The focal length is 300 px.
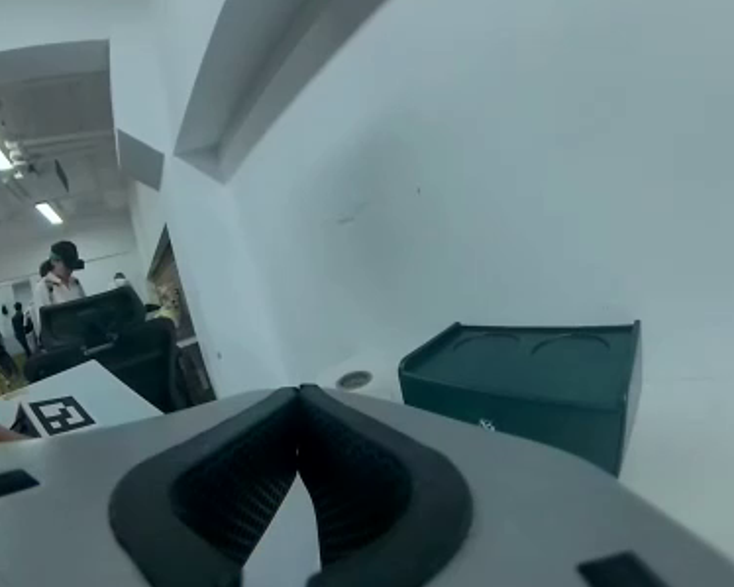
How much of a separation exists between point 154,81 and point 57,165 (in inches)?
120.58

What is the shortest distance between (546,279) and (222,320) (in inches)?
35.20

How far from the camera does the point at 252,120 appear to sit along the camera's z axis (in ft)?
2.170

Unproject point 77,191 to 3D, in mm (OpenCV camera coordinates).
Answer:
(-4336, -1421, 2975)

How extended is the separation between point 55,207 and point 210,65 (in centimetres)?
530.0

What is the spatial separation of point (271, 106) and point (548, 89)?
0.579 meters

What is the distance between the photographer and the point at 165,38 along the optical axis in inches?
22.99

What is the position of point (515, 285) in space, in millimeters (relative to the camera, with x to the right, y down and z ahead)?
(188, -6, 374)

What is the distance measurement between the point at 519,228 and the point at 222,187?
0.935m

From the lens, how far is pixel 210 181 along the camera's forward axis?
88.5cm

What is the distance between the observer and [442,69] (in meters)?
0.323

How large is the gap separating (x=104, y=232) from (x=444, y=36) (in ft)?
19.312

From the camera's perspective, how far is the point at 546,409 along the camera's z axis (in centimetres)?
23.9

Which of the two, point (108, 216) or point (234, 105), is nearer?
point (234, 105)

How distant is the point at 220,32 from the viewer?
15.29 inches

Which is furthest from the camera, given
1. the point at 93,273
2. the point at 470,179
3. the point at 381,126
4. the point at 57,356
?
the point at 93,273

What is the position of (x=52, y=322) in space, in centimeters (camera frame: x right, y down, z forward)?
(-88.3, 12.9, 56.6)

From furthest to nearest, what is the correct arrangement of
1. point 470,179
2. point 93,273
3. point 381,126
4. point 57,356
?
1. point 93,273
2. point 57,356
3. point 381,126
4. point 470,179

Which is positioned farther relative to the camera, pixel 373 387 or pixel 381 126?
pixel 373 387

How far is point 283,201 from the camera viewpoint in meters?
0.680

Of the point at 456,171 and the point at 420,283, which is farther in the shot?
the point at 420,283

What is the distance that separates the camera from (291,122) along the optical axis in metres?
0.560

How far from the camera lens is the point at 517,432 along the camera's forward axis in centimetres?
26.6
